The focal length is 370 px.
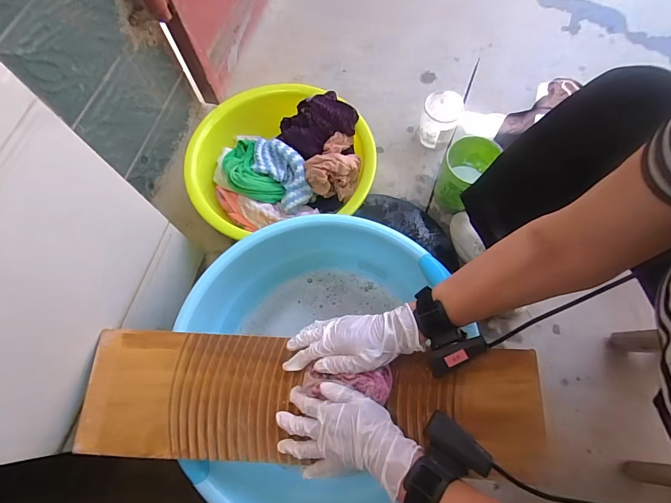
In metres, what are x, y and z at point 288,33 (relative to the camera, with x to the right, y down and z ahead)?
(-0.128, -0.590, 1.002)

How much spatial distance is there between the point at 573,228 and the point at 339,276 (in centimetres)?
43.5

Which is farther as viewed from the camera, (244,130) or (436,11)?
(436,11)

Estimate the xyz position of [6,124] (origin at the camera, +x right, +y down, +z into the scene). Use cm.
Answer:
(-31.7, -12.2, 35.7)

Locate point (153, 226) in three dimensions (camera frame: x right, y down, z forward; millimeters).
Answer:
(-287, -39, 584)

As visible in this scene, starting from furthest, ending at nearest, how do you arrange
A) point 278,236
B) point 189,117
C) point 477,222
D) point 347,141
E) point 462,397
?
point 189,117, point 347,141, point 477,222, point 278,236, point 462,397

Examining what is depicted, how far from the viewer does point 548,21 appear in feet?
3.36

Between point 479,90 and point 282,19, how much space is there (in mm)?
561

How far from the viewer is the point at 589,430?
2.100ft

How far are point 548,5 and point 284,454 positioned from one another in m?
1.31

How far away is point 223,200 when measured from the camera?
0.74 metres

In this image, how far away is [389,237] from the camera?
22.57 inches

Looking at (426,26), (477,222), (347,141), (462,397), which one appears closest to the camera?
(462,397)

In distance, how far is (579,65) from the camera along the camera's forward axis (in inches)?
37.42

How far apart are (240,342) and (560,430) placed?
1.890ft

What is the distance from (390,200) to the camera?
80.4 cm

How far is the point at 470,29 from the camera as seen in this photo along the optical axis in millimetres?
998

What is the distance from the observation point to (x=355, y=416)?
0.41m

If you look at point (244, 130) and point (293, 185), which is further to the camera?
point (244, 130)

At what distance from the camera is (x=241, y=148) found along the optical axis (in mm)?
753

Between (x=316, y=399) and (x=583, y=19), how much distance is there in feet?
3.94

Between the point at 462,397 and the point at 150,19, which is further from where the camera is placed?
the point at 150,19

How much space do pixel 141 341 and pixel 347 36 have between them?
36.09 inches
